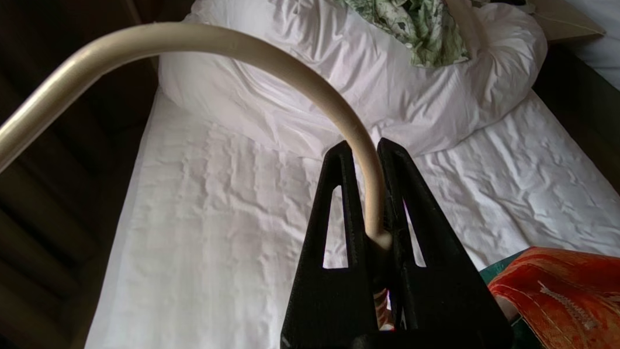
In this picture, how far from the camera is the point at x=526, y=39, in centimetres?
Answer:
106.5cm.
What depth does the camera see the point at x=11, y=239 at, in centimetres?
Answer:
132.1cm.
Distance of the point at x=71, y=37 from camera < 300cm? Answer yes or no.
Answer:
Yes.
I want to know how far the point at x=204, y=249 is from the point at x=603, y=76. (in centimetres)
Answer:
172.3cm.
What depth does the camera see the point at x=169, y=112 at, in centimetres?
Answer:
122.8cm.
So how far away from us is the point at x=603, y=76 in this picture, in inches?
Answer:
60.1in.
